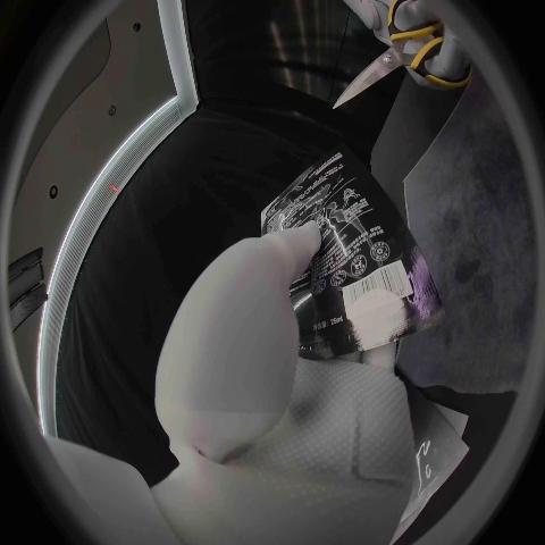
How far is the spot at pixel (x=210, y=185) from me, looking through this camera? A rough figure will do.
0.82 metres

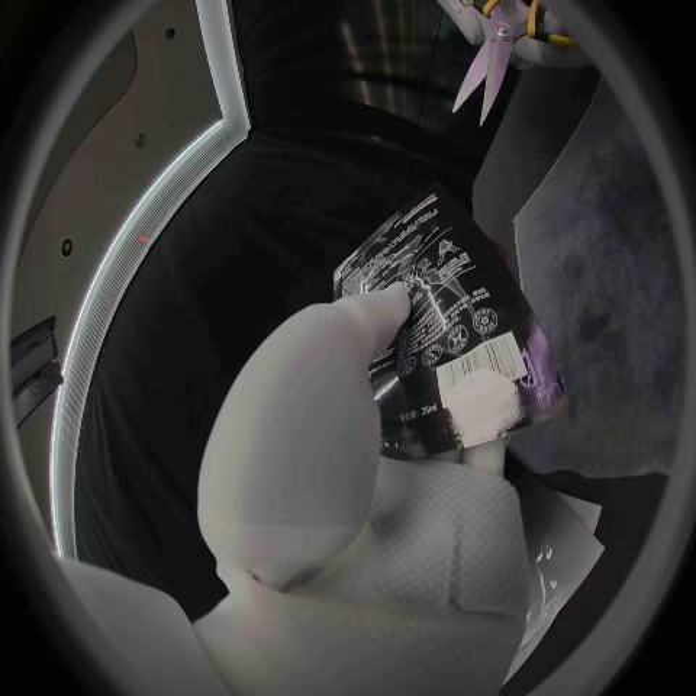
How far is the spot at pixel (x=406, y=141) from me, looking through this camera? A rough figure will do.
0.89 metres

